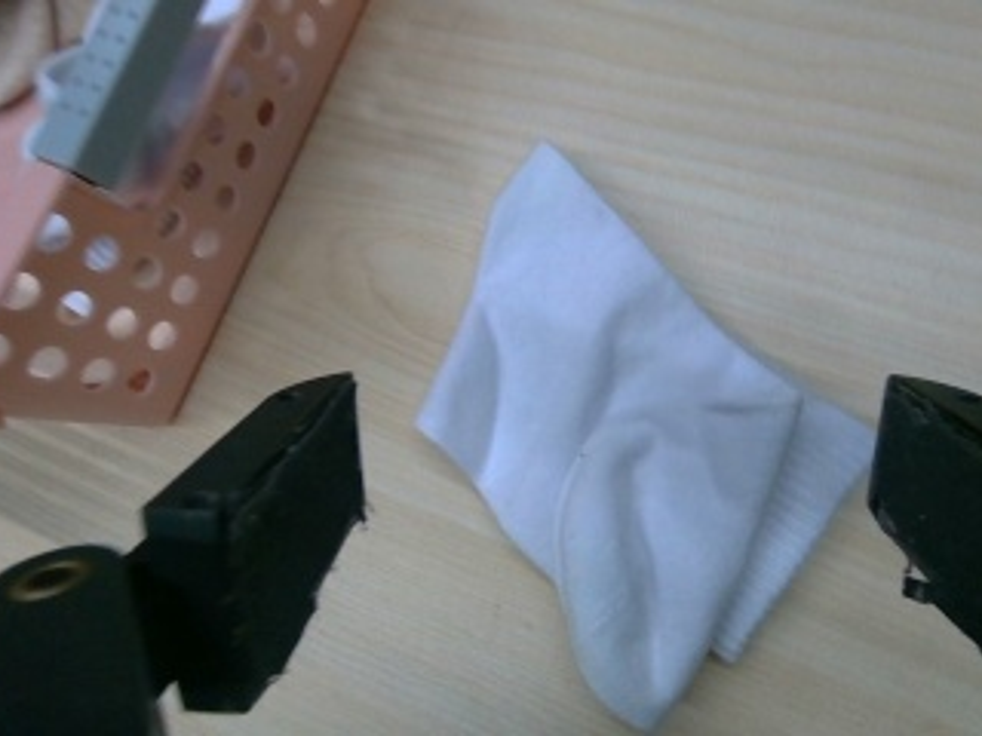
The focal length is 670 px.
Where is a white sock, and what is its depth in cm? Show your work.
Position in the image: (630, 461)
Edge pixels: (462, 323), (774, 600)
Apparent size = sqrt((774 - 462)**2 + (600 - 323)**2) = 417 px
Physical size ~ 10.9 cm
Depth = focal length * physical size / apparent size = 670 * 10.9 / 417 = 17.5 cm
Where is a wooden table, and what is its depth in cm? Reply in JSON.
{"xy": [894, 170], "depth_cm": 19.4}
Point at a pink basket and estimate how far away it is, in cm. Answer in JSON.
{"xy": [139, 292], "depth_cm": 18.0}
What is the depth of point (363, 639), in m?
0.190
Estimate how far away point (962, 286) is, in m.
0.185
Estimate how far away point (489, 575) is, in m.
0.188
